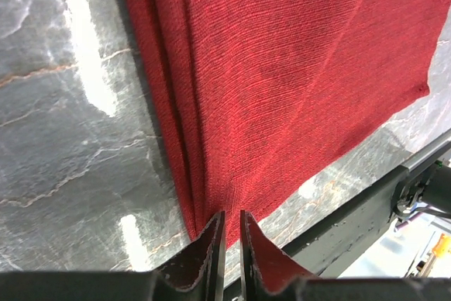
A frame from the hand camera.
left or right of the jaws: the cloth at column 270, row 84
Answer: Right
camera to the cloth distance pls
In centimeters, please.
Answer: 14.3 cm
